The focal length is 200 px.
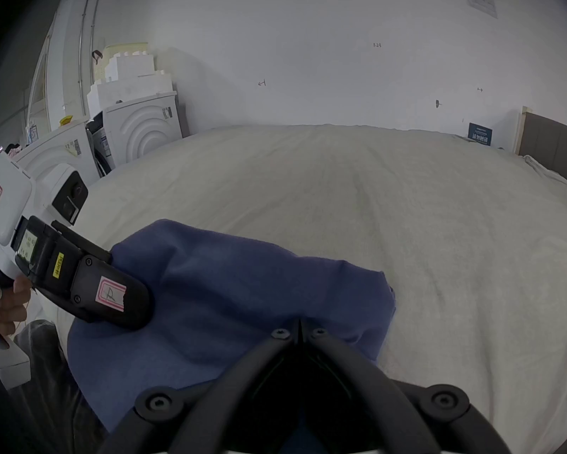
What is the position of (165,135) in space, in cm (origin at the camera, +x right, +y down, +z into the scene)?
(-77.0, -58.1, 107.5)

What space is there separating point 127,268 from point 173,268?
0.04 metres

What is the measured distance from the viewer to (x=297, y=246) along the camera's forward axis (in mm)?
193

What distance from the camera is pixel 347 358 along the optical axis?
6.0cm

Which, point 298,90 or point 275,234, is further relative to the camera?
point 298,90

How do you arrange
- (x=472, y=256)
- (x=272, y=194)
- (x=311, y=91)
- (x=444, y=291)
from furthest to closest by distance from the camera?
1. (x=311, y=91)
2. (x=272, y=194)
3. (x=472, y=256)
4. (x=444, y=291)

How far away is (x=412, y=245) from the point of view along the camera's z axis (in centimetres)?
17.3

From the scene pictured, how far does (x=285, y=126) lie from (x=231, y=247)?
0.94m

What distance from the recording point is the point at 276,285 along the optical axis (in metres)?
0.12

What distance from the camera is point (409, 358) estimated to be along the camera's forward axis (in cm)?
9.5

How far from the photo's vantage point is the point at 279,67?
2.987ft

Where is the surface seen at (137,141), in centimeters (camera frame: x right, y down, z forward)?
(-83.6, -48.3, 89.1)

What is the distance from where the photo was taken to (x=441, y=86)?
0.66 meters

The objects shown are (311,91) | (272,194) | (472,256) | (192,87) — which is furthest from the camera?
(192,87)

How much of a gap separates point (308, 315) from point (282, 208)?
6.40 inches

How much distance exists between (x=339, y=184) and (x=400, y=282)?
0.608 ft

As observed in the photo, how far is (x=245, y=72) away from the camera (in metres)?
0.98

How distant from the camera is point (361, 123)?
95.1 cm

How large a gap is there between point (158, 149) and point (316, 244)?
1.03m

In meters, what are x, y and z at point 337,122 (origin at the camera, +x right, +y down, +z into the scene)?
(0.286, -0.583, 0.995)

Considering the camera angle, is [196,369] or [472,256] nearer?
[196,369]

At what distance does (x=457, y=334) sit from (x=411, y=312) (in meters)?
0.04

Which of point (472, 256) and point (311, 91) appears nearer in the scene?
point (472, 256)
